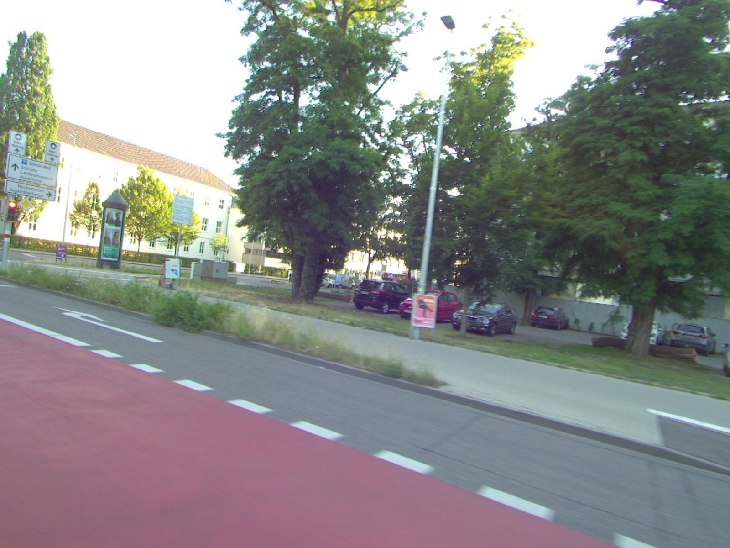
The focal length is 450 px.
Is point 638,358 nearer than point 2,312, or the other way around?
point 2,312

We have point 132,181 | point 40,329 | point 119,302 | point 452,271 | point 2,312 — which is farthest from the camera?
point 132,181

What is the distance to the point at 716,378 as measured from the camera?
546 inches

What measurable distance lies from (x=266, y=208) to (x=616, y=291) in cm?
1462

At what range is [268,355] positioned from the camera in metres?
8.82

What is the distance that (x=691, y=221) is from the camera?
14.4m

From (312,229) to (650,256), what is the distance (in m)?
13.4

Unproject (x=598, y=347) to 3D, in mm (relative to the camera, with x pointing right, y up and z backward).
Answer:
(10501, -3200, -20394)

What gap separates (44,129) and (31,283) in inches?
1671

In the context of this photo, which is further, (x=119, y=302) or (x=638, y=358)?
(x=638, y=358)

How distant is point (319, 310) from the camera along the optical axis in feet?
61.1

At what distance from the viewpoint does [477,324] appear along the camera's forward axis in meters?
18.8

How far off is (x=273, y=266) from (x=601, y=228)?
6115cm

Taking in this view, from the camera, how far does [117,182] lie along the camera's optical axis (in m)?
65.5

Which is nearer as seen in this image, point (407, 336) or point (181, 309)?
point (181, 309)

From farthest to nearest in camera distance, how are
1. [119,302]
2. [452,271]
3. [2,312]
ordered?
[452,271] → [119,302] → [2,312]

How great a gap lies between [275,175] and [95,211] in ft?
145

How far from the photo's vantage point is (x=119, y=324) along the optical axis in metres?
10.1

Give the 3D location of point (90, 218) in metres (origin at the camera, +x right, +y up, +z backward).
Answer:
(-31.74, 6.08, -51.61)

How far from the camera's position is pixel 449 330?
720 inches

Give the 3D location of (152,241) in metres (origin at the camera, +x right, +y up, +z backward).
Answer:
(-27.56, 3.97, -57.89)

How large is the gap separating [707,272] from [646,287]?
1.87 m

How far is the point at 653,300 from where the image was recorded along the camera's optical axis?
18.0m
